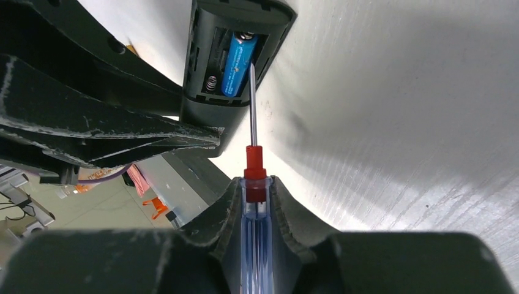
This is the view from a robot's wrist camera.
Q1. How wide is the battery where the fingers would close on it? Measure in cm.
A1. 1.0 centimeters

